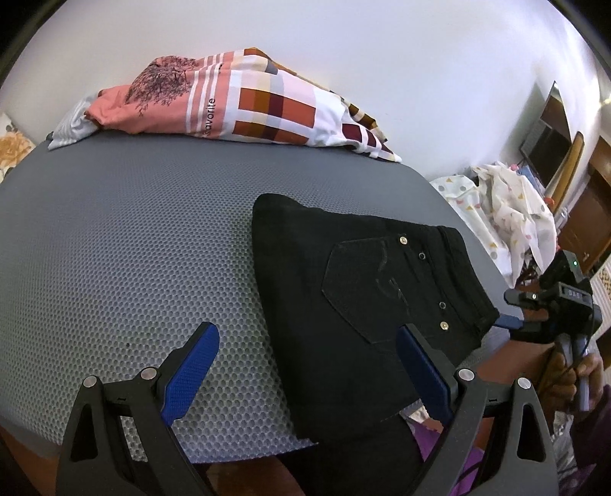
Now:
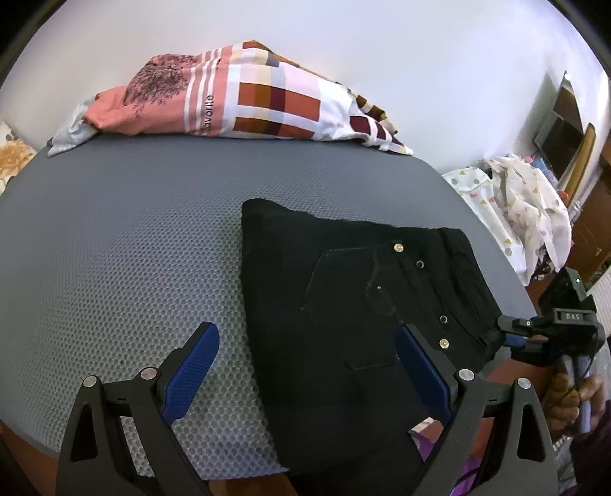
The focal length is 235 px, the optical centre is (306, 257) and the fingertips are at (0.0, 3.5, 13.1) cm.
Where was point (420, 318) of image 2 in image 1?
[422, 305]
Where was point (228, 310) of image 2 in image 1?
[236, 300]
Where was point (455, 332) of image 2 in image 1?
[452, 319]
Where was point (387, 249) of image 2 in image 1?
[393, 241]
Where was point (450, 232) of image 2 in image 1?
[447, 230]
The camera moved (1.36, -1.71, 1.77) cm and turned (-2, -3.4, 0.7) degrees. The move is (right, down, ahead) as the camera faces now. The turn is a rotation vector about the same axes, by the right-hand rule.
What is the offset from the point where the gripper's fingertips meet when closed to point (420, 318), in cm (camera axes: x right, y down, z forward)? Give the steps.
Same point in image 1: (422, 305)
Lens distortion: too large to triangulate
Depth by eye ≈ 20.2 cm
Right of the camera ≈ 11.0 cm
Down from the camera ≈ 5.8 cm
Offset = (right, down, depth) − fingertips = (11.0, 5.8, 20.2) − (0.0, 3.5, 13.1) = (11.0, 2.3, 7.1) cm
Between the fingers? no
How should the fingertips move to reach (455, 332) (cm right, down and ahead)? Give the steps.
Same point in image 1: (452, 319)
Lens distortion: too large to triangulate
Depth by eye ≈ 20.5 cm
Right of the camera ≈ 15.9 cm
Down from the camera ≈ 8.0 cm
Offset = (right, down, depth) − fingertips = (15.9, 8.0, 20.5) − (0.0, 3.5, 13.1) = (15.9, 4.5, 7.4) cm
Between the fingers? no
